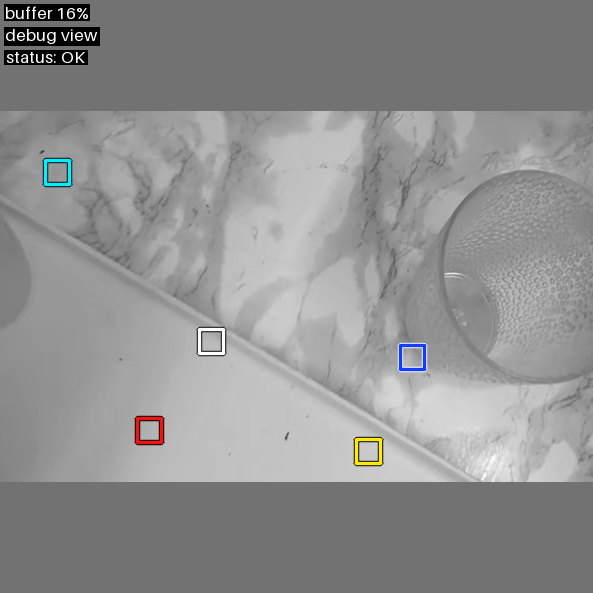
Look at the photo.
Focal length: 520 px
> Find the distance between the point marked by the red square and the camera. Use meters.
0.263 metres.
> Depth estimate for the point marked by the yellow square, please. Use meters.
0.266 metres.
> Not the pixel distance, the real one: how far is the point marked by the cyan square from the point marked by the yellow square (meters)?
0.218 metres.
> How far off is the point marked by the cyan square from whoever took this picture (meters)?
0.293 metres.
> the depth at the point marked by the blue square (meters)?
0.281 metres.
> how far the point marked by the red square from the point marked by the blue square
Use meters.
0.143 metres.
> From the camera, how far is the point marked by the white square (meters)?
0.274 metres.
